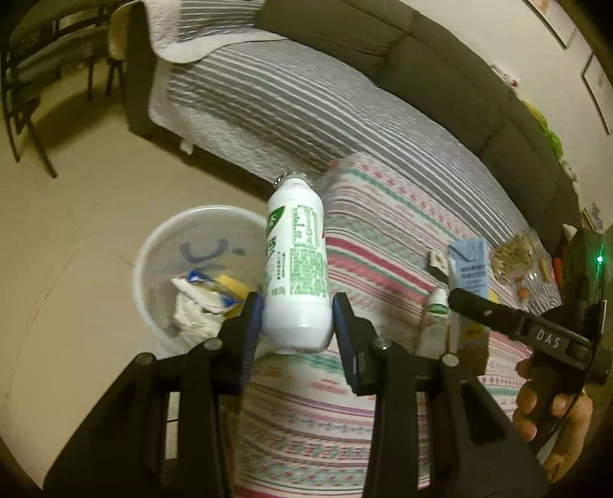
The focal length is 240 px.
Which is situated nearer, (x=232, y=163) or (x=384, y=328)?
(x=384, y=328)

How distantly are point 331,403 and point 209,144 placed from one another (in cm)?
61.9

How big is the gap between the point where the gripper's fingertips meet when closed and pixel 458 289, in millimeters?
126

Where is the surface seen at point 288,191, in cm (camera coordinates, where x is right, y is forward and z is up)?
(-0.5, 14.2, 3.0)

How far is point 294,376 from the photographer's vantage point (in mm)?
195

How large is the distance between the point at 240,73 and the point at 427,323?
0.583m

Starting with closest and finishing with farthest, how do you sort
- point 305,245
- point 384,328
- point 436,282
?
point 305,245, point 384,328, point 436,282

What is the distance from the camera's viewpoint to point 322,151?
48.3 centimetres

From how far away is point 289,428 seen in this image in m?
0.161

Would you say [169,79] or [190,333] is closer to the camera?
[190,333]

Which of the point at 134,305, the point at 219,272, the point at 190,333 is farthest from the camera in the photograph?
the point at 134,305

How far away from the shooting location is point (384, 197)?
1.258ft

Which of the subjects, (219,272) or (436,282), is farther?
(219,272)

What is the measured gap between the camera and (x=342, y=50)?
0.668m

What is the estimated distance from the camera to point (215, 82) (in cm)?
42.9

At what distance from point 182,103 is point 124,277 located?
45.6cm

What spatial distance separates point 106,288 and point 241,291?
0.356 metres

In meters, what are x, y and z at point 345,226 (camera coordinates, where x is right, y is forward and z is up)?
(0.065, 0.315, 0.020)

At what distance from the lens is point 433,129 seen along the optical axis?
2.156ft

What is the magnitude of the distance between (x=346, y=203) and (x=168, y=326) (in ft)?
0.990

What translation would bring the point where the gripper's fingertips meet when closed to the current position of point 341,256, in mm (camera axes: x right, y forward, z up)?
(54, 154, 16)

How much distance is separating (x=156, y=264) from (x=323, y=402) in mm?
236

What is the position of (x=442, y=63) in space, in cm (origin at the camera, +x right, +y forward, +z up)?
(56.5, 58.2, 69.3)

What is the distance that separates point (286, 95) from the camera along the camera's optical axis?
429mm

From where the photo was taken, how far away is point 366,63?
683mm

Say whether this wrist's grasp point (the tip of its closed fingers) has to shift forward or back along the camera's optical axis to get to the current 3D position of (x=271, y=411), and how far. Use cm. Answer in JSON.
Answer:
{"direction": "forward", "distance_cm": 4.6}

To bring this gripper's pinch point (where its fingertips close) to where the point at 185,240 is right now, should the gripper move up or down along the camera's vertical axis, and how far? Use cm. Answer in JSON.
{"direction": "up", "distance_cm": 3.6}
